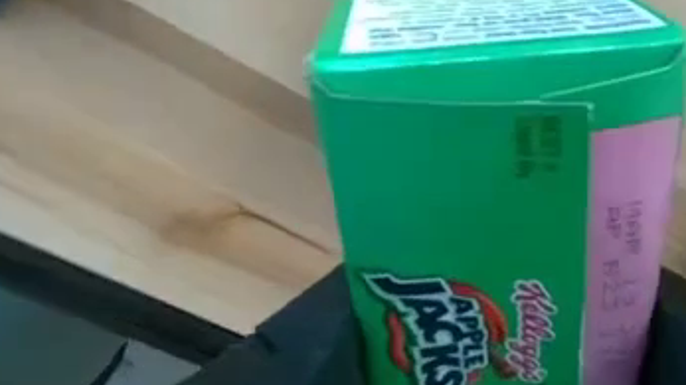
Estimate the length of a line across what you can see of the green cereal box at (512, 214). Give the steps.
Actual span ≈ 4.0 cm
Edges: (338, 220), (670, 209)
Span in the image = √((670 − 338)² + (220 − 209)²) = 332 px
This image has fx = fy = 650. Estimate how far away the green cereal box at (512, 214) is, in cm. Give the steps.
Depth = focal length × actual span ÷ span in the image = 650 × 4.0 ÷ 332 = 7.8 cm
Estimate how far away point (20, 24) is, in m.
0.186
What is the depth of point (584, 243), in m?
0.078
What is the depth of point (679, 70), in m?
0.070
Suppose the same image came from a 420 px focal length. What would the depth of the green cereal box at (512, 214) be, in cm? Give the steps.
Depth = focal length × actual span ÷ span in the image = 420 × 4.0 ÷ 332 = 5.1 cm
